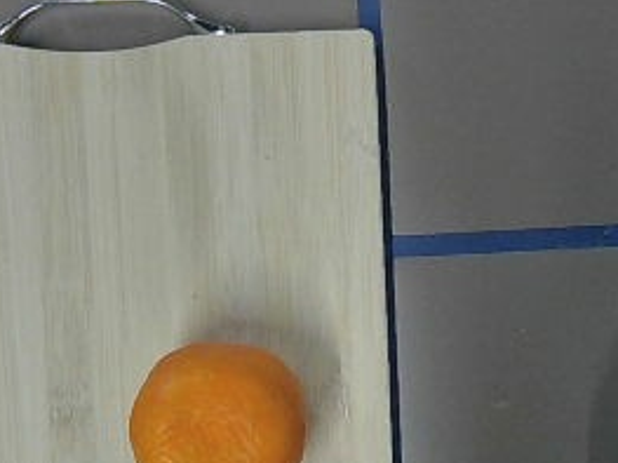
distant one of the orange @ column 217, row 433, point column 45, row 374 ... Point column 45, row 374.
range to point column 224, row 160 ... 48.3 cm.
distance camera to point column 581, row 417 ... 48.2 cm.
estimated depth of point column 240, row 76 ... 48.1 cm.
point column 536, row 353 z distance from camera ... 48.2 cm.
